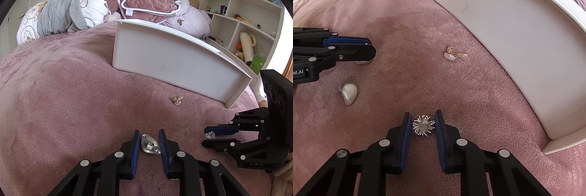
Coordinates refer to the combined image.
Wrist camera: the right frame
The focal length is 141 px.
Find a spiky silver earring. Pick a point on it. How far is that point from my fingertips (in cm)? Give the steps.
Where the fingertips would meet: at (424, 119), depth ≈ 12.9 cm
Spiky silver earring: at (423, 126), depth ≈ 10.9 cm
Forward = object depth - fingertip depth = 10.9 - 12.9 = -2.0 cm
Right of the fingertips ≈ -0.1 cm
Down from the fingertips ≈ 0.0 cm
Straight-line distance = √(forward² + right² + down²) = √((-2.0)² + (-0.1)² + 0.0²) = 2.0 cm
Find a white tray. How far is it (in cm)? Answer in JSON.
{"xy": [526, 24], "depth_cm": 8.3}
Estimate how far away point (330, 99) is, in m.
0.126
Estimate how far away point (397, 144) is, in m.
0.077
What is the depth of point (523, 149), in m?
0.086
